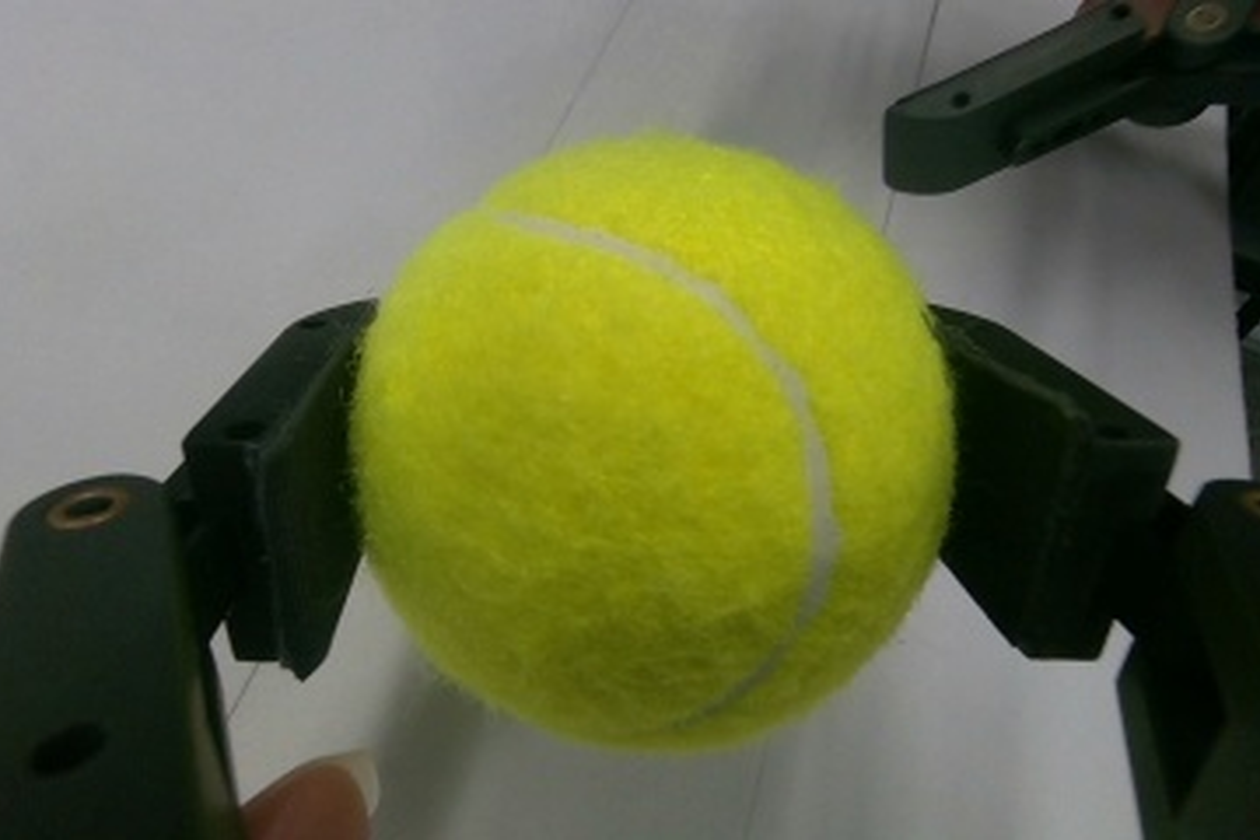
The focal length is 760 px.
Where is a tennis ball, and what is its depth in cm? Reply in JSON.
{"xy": [652, 425], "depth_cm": 6.3}
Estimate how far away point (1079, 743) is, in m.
0.157
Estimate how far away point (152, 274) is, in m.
0.161
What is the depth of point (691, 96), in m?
0.221
